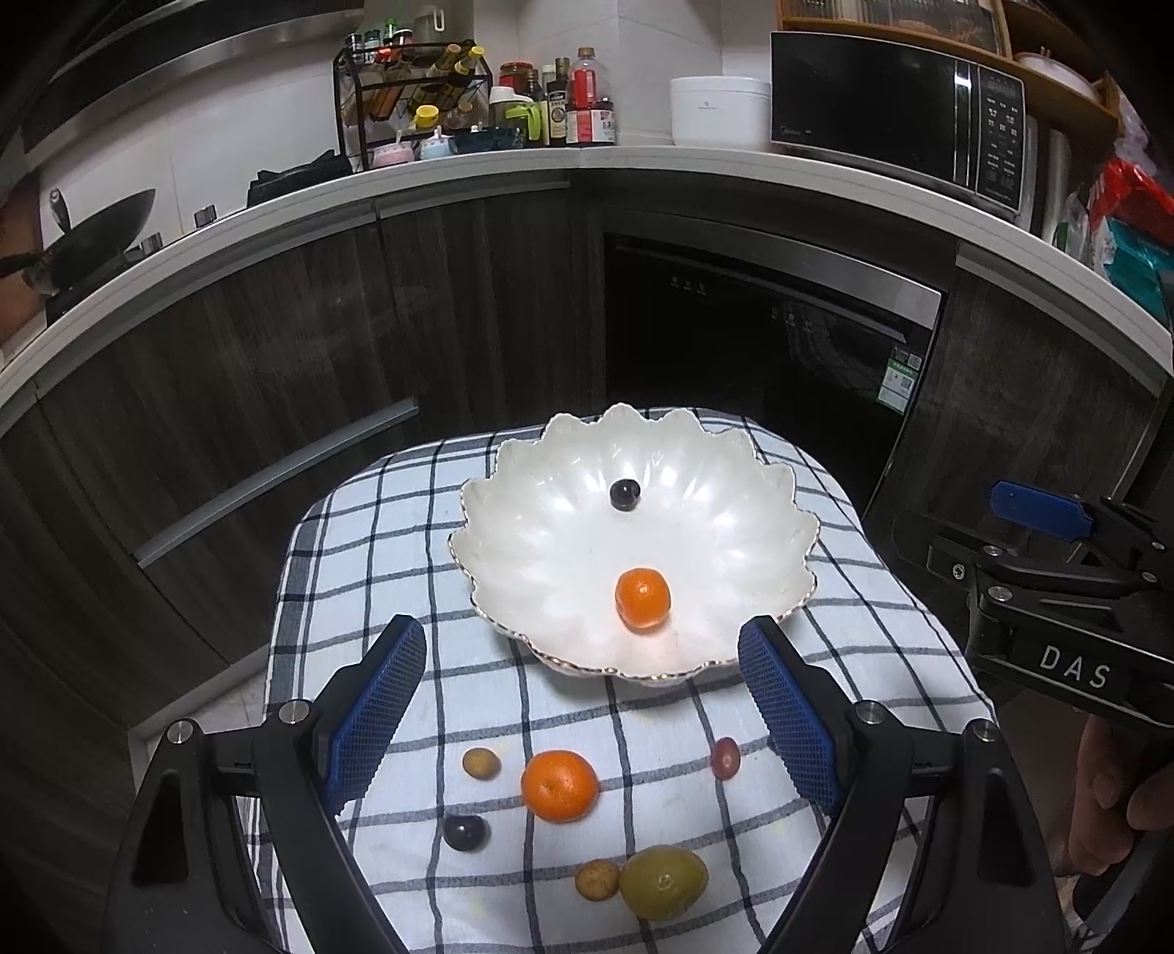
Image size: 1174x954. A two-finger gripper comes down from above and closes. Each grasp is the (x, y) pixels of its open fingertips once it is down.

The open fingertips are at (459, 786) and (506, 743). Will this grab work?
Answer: Yes

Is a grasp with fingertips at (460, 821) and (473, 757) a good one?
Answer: No

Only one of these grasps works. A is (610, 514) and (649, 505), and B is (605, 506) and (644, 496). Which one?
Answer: B

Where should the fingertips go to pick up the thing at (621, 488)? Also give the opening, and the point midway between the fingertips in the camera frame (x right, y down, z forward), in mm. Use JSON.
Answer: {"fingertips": [[605, 517], [645, 485]], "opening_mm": 60, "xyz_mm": [42, 2, 431]}

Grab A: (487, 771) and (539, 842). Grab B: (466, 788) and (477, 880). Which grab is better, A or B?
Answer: B

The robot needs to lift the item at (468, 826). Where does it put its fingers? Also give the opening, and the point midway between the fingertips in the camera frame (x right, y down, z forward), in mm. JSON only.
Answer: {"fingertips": [[457, 866], [477, 801]], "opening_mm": 49, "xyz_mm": [-71, 208, 218]}

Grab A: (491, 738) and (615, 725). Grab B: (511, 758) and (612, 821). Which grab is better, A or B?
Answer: B

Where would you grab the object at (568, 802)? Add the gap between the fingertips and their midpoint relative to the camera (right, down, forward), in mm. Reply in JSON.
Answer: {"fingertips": [[511, 810], [610, 768]], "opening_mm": 69, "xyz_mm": [-13, 181, 239]}

